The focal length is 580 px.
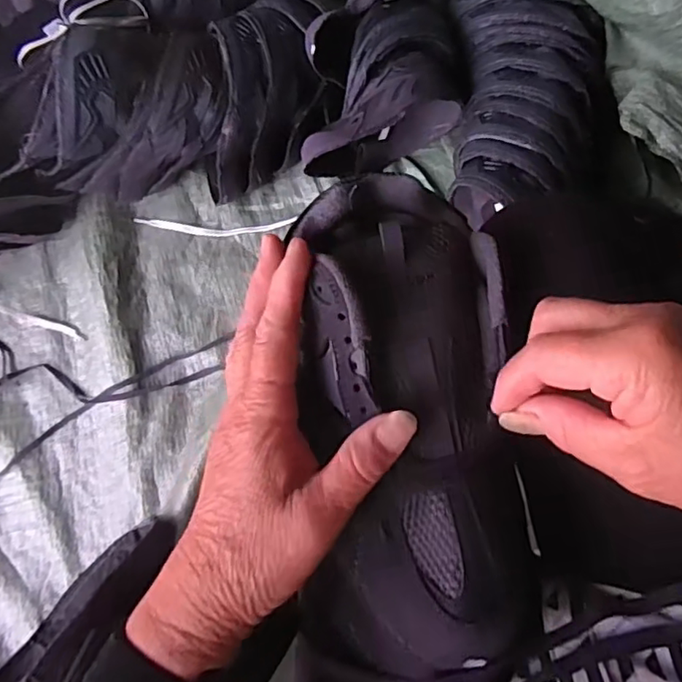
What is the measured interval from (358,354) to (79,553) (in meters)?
0.609

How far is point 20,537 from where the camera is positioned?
0.784 metres

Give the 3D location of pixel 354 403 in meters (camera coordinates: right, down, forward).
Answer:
(0.009, 0.024, 0.288)

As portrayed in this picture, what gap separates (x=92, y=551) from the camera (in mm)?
775

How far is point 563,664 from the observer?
1.004 feet

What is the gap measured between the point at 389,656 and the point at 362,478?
0.305 ft

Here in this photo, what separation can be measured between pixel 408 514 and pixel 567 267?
41.9cm

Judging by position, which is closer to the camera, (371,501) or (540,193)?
(371,501)

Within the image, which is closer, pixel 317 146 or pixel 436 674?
pixel 436 674

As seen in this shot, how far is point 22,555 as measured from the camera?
2.556 ft

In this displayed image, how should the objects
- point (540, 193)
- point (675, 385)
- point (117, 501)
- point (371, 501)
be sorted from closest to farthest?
point (675, 385), point (371, 501), point (540, 193), point (117, 501)

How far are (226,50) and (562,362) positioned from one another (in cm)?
59.5

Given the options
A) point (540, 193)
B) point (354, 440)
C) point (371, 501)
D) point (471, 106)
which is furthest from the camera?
point (471, 106)

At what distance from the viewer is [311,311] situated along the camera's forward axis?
11.42 inches

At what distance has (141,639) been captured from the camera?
275 mm

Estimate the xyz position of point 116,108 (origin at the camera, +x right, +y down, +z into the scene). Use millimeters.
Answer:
(-245, -264, 641)

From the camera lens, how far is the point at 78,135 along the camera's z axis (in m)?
0.641

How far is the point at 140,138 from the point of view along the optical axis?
67.3cm

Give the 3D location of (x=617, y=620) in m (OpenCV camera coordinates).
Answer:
(0.140, 0.132, 0.309)

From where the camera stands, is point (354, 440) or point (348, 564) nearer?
point (354, 440)

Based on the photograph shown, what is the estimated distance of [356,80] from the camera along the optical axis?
64.1 centimetres

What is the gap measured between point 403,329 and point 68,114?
521mm

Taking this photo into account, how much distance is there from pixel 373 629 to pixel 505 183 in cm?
44.6
